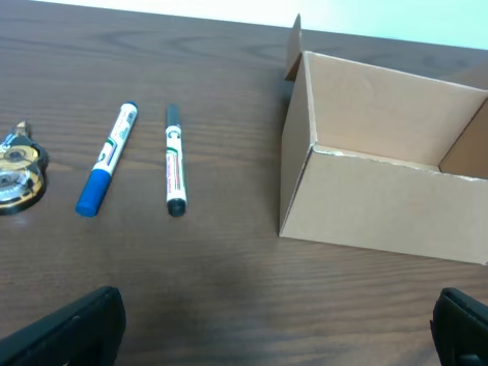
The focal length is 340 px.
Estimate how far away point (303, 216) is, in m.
0.257
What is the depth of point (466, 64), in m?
0.649
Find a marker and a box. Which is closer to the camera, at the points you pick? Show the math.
Marker: at (99, 179), depth ~ 26.5 cm
Box: at (420, 176), depth ~ 22.1 cm
Comparison: 22.1 < 26.5
Closer to the camera: box
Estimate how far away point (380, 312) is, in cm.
24.9
